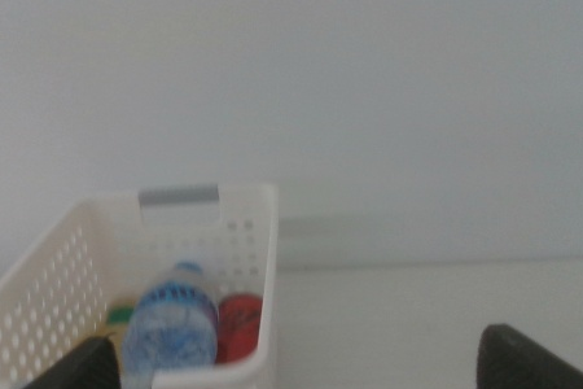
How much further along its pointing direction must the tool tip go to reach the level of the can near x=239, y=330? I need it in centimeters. 30.5 cm
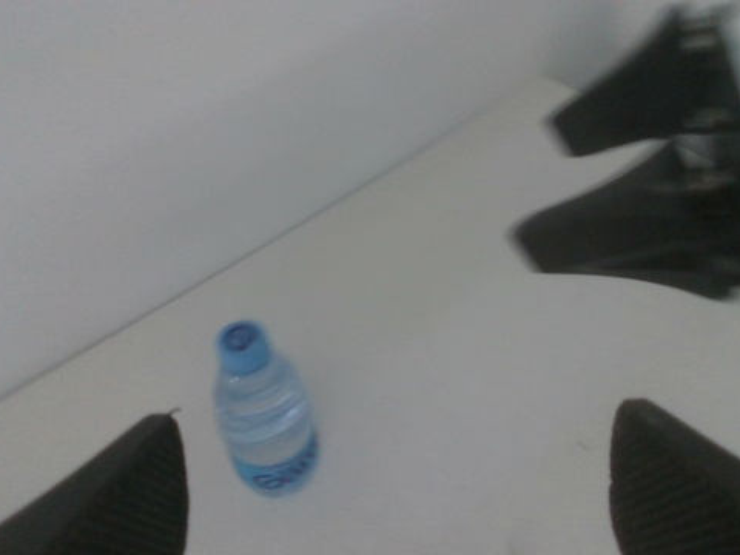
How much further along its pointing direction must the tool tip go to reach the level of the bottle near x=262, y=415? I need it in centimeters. 27.1 cm
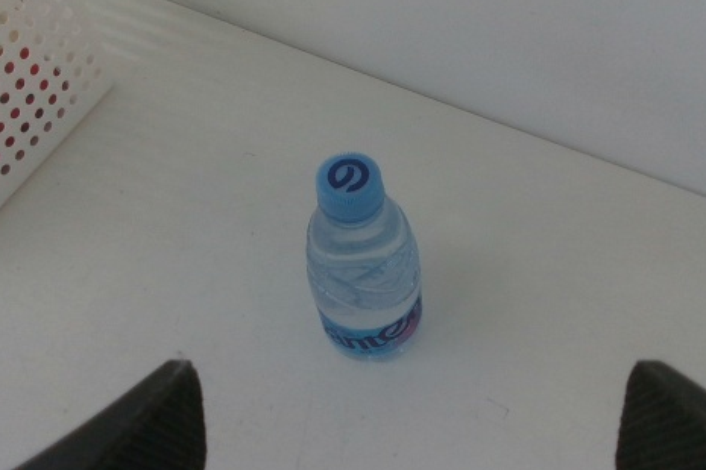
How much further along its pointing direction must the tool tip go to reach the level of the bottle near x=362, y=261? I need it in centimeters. 21.6 cm
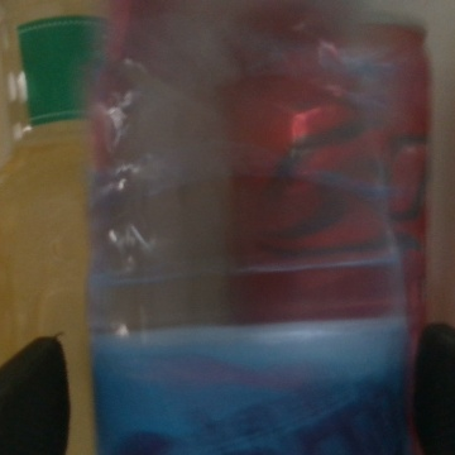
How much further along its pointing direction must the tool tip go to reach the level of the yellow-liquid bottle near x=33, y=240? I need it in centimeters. 5.7 cm
